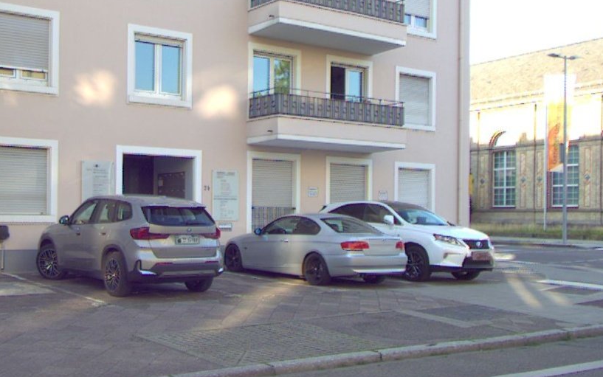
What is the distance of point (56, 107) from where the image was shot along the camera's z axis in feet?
49.1

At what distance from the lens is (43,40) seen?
48.8 feet

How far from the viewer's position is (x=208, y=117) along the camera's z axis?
1769cm

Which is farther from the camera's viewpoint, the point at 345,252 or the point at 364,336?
the point at 345,252

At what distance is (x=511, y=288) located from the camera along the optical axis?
14427 mm

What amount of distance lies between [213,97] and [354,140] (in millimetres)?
4104

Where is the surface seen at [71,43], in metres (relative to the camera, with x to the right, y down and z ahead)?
(-4.98, -3.06, 15.29)

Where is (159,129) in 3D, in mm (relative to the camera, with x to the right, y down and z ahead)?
(-3302, -1333, 16750)

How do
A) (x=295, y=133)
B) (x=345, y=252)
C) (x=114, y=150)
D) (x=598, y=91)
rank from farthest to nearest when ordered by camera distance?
(x=598, y=91), (x=295, y=133), (x=114, y=150), (x=345, y=252)

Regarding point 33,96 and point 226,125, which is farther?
point 226,125

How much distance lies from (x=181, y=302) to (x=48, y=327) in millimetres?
2629

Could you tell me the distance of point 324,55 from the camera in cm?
2027

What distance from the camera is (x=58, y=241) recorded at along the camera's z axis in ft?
42.3

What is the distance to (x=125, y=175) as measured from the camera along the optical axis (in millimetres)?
18417

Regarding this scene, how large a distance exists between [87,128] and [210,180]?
138 inches

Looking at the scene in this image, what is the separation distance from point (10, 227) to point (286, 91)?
287 inches

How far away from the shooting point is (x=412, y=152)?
74.2ft

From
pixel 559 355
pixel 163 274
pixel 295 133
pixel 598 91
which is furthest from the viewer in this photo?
pixel 598 91

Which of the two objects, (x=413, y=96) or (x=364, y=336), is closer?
(x=364, y=336)

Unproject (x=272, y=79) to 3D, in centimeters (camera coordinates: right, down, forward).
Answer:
(-90, -307, 2161)

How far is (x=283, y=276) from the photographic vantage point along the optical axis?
581 inches

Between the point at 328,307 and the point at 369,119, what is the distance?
944 cm

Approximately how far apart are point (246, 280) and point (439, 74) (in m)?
12.3
